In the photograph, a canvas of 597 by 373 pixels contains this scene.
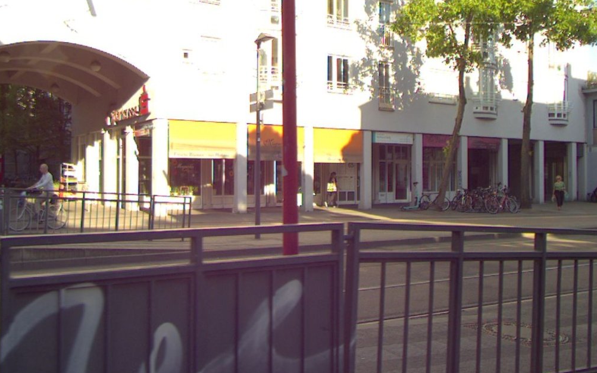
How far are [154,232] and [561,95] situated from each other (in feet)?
95.3

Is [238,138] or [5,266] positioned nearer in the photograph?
[5,266]

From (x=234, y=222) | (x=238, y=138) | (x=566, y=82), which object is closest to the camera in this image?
(x=234, y=222)

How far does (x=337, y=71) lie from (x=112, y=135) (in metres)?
10.3

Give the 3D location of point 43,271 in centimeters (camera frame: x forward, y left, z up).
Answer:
(894, 401, -129)

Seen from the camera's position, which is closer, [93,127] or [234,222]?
[234,222]

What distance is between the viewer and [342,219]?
20.6 m

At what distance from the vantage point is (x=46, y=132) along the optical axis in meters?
33.1

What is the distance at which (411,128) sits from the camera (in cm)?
2865

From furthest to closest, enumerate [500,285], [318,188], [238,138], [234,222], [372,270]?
1. [318,188]
2. [238,138]
3. [234,222]
4. [372,270]
5. [500,285]

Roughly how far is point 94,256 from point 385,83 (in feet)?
66.6

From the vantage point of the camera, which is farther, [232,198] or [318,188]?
[318,188]

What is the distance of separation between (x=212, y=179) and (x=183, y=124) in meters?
5.65

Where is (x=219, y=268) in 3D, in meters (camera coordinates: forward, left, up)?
(9.61, 1.31, -1.29)

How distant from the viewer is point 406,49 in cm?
2831

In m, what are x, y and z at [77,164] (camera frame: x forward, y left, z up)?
(29.78, 11.60, 1.10)

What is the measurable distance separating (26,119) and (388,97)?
1968cm

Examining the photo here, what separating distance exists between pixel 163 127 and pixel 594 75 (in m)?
32.8

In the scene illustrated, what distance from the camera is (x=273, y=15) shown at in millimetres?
2718

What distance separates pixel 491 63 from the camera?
31937 mm

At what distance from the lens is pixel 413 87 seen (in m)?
28.7

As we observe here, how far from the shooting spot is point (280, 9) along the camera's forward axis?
8.95ft

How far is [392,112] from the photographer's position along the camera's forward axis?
27.9 meters
